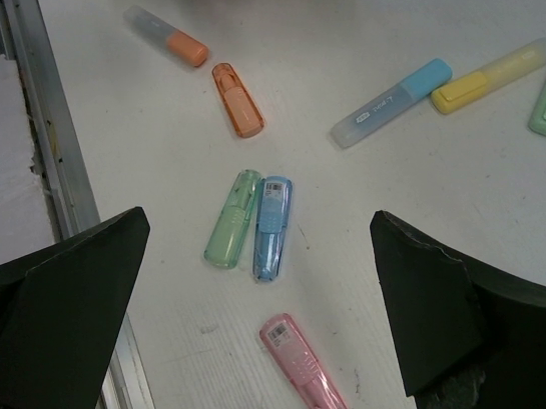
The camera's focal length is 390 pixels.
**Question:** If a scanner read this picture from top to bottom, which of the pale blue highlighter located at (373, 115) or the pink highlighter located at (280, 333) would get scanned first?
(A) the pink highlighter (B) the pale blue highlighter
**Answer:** (B) the pale blue highlighter

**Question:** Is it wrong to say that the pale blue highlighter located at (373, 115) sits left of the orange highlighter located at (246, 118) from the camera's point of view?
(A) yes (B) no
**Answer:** (A) yes

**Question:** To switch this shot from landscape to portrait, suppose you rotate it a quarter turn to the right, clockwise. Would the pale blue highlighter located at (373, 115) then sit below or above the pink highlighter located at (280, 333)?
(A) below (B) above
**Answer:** (A) below

